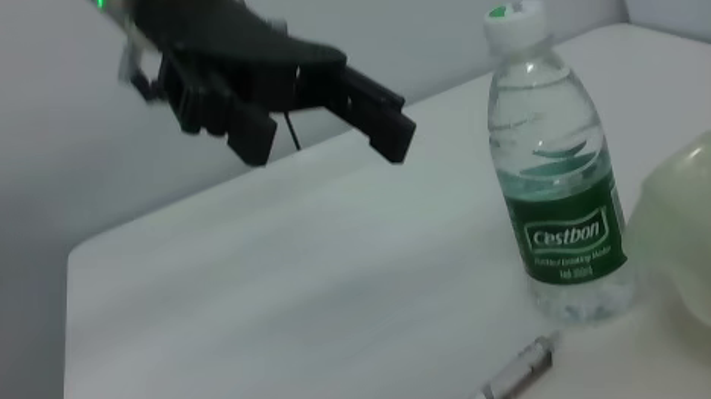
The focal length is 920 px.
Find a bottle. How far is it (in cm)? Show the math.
Pixel: (550, 158)
Opposite edges: (507, 4), (598, 321)
Apparent size = sqrt((598 - 507)^2 + (321 - 4)^2) = 330 px
Real size: about 17.7 cm
Distance from the camera = focal length * real size / apparent size = 920 * 17.7 / 330 = 49.3 cm
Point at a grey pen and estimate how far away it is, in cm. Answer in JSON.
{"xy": [534, 360], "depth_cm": 47.7}
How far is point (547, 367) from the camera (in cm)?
47.9
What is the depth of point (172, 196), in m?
0.88
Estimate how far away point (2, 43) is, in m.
0.79
